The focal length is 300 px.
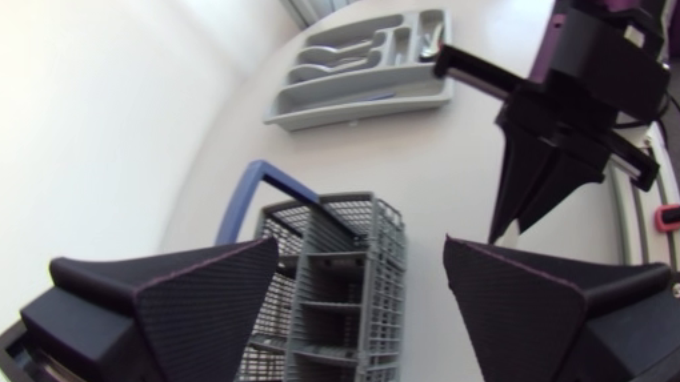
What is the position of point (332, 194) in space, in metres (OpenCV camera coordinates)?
(-0.008, 0.004, 0.312)

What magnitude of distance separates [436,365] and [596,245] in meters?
0.226

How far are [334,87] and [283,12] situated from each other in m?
0.797

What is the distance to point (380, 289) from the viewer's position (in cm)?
26.5

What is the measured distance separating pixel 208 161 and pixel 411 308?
0.619 m

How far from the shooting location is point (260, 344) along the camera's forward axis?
28.3 cm

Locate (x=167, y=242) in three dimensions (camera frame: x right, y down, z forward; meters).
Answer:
(-0.430, 0.136, 0.660)

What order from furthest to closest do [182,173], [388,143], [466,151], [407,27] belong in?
[182,173] > [407,27] > [388,143] > [466,151]

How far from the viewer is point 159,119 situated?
26.79 inches

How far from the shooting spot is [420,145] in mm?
433

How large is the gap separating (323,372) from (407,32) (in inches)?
23.39

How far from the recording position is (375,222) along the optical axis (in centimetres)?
27.7

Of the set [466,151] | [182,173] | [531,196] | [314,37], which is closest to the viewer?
[531,196]

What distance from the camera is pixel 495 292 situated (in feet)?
0.231

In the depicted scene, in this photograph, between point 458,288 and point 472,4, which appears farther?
point 472,4

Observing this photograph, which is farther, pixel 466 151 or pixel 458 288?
pixel 466 151

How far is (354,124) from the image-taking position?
1.724ft

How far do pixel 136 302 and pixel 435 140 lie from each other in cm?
43.1

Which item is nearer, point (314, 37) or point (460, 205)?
point (460, 205)

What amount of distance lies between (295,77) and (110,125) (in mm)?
473

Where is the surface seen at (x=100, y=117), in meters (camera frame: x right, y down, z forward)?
(-0.572, -0.157, 0.536)

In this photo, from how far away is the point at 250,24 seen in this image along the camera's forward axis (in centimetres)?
93.7

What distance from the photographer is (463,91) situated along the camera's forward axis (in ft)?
1.444
